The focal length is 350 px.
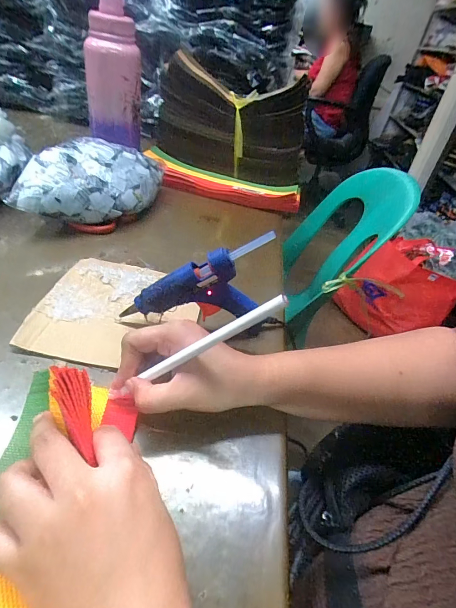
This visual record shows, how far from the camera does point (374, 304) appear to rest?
1433mm

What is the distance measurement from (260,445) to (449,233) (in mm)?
1638

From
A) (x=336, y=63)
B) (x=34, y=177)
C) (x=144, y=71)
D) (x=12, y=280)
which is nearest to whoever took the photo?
(x=12, y=280)

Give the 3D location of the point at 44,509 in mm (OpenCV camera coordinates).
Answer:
(-89, 100, 167)

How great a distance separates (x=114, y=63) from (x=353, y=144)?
241.4 cm

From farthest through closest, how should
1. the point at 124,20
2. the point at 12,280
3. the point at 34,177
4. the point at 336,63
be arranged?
1. the point at 336,63
2. the point at 124,20
3. the point at 34,177
4. the point at 12,280

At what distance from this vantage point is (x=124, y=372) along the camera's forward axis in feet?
0.88

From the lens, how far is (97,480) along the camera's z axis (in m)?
0.17

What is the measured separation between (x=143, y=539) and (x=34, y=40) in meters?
1.02

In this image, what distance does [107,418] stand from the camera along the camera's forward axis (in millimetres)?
273

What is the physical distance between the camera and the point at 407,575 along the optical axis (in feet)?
0.68

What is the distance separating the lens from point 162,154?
0.69 metres

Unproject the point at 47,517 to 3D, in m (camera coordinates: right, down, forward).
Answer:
(-0.087, 0.102, 0.166)

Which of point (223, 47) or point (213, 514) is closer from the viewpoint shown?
point (213, 514)

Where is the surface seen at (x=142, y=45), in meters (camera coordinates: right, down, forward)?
(-0.188, -0.569, 0.759)

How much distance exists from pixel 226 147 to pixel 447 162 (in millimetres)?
1663

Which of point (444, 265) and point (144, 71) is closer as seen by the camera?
point (144, 71)

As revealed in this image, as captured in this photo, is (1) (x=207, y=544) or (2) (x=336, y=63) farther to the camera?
(2) (x=336, y=63)

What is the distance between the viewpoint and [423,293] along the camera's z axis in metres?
1.40

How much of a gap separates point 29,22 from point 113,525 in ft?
3.30

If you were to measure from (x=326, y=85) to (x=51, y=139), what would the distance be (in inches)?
72.32

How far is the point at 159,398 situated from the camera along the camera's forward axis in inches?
9.77

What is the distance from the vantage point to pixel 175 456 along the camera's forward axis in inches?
10.27
